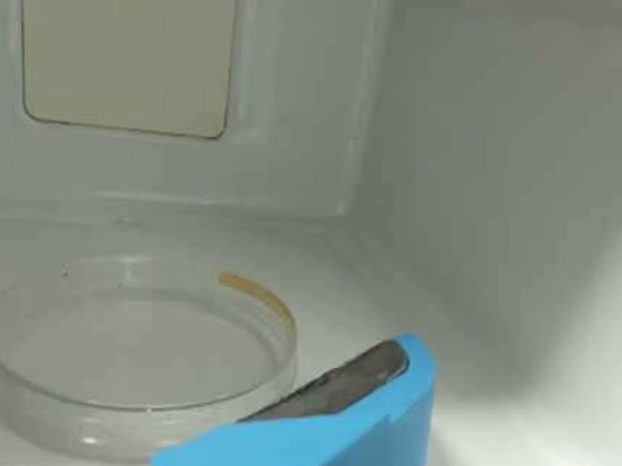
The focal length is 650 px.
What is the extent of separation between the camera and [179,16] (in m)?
0.336

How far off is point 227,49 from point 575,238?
0.206 m

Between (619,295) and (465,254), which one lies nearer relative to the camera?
(619,295)

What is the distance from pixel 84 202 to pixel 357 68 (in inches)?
6.52

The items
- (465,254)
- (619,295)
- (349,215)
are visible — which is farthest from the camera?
(349,215)

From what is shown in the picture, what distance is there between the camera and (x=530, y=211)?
0.801 ft

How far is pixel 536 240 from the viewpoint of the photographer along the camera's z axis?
24.0 centimetres

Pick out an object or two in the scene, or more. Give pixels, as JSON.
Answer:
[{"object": "petri dish", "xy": [95, 427]}]

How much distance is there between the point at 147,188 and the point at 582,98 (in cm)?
23.2

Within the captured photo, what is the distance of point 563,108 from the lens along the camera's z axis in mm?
231

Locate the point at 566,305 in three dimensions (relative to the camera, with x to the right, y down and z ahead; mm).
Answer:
(88, 25, 221)

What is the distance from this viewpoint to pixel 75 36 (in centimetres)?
33.2

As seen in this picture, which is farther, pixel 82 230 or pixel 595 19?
pixel 82 230

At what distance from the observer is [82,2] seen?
326mm

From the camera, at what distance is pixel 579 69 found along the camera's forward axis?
225 millimetres

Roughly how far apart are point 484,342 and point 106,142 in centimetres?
22.1

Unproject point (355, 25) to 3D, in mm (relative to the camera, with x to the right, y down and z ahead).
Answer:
(24, -110, 354)

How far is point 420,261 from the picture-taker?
0.320 meters
